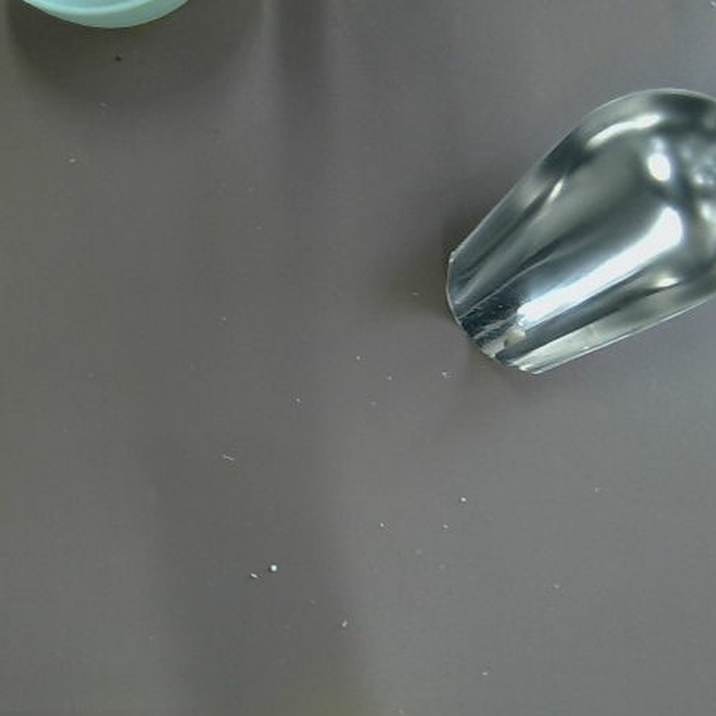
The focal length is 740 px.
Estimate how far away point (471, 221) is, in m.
0.368
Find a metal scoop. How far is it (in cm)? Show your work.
Location: (618, 233)
Opposite edges: (602, 107), (691, 309)
Size in the image = √((691 - 602)² + (309 - 107)²) = 221 px
Real size ≈ 9.8 cm
Depth = focal length × real size / size in the image = 740 × 9.8 / 221 = 32.8 cm
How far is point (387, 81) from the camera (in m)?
0.372
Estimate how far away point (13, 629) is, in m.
0.386
